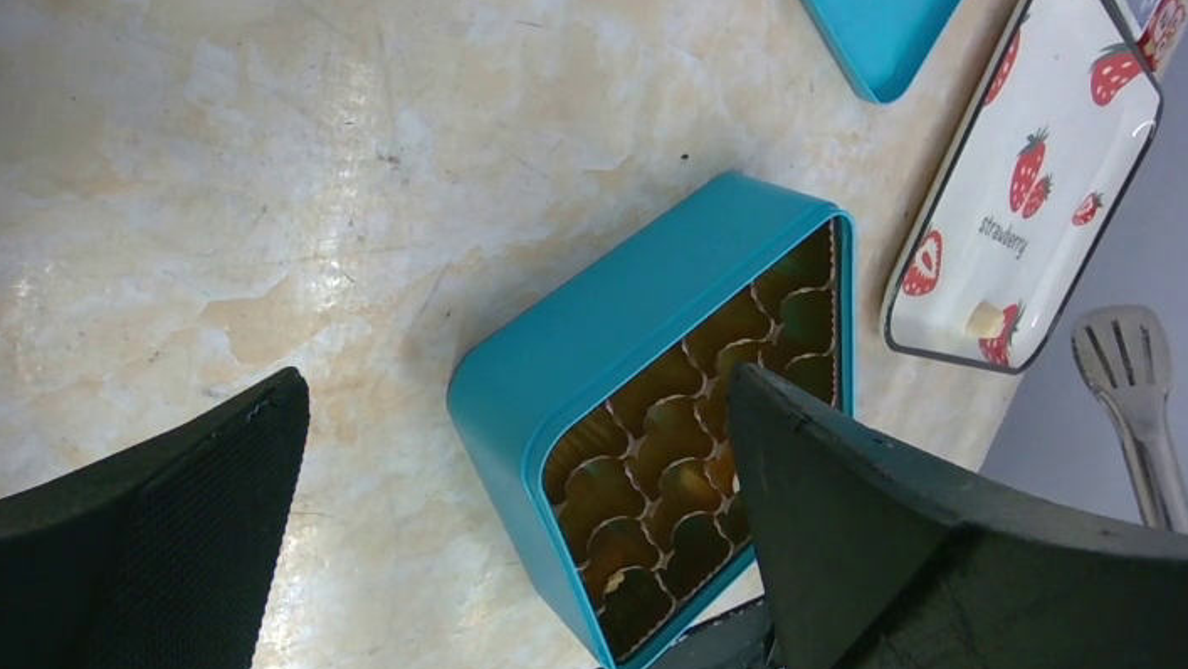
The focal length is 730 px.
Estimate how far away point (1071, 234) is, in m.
0.650
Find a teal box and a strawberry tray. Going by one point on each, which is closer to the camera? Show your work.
Teal box: pixel (587, 394), depth ≈ 25.2 cm
Strawberry tray: pixel (1057, 128), depth ≈ 54.8 cm
Comparison: 25.2 < 54.8
Answer: teal box
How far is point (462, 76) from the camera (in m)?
0.245
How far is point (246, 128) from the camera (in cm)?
21.1
